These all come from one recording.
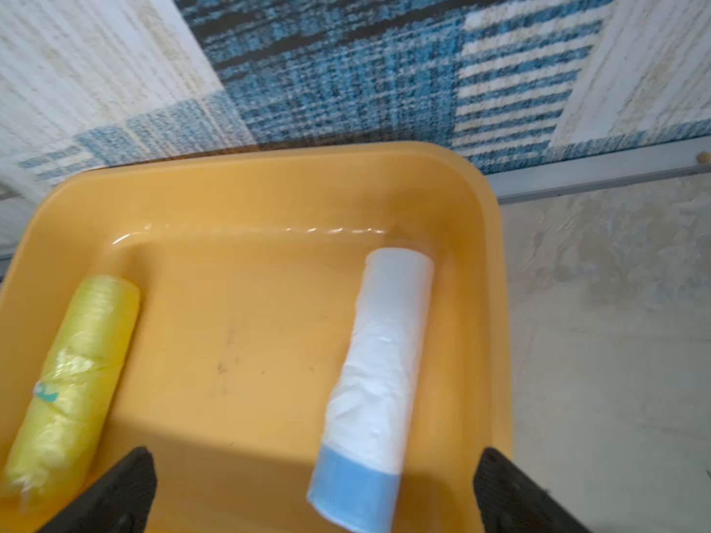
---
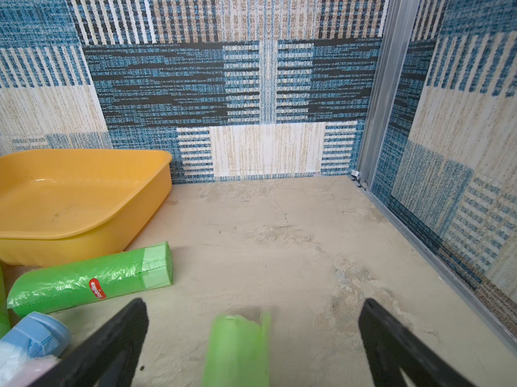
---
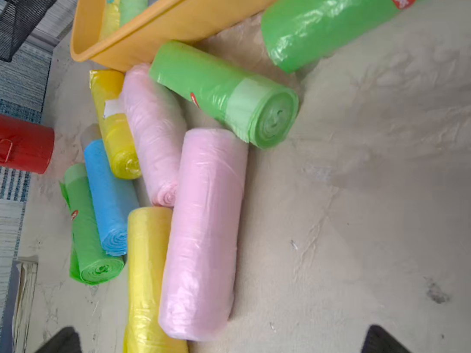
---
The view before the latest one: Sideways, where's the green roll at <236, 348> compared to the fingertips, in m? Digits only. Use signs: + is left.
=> +0.014
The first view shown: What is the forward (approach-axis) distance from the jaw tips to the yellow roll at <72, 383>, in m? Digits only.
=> 0.126
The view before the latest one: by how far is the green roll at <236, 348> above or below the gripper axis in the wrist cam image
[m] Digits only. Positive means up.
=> -0.084
